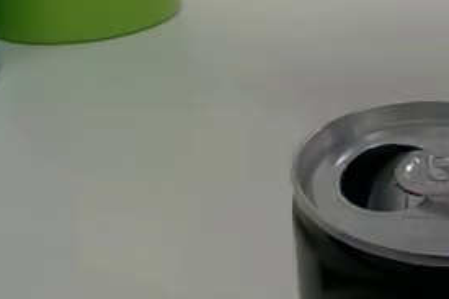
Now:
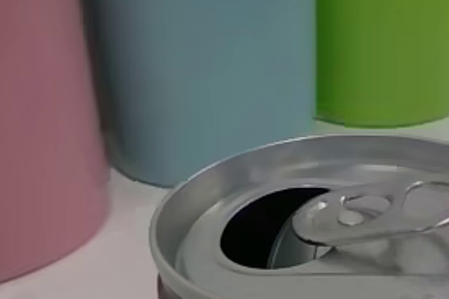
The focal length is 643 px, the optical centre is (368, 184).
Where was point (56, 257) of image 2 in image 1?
out of view
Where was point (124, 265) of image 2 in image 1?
out of view
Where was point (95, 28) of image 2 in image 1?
out of view
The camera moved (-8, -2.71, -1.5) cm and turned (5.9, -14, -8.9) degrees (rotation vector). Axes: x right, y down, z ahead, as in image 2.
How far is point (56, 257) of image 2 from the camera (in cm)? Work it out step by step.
Match in image 1: out of view, so can't triangulate
Depth ≈ 34.8 cm
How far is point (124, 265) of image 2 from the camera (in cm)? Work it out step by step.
Match in image 1: out of view, so can't triangulate
Depth ≈ 34.6 cm
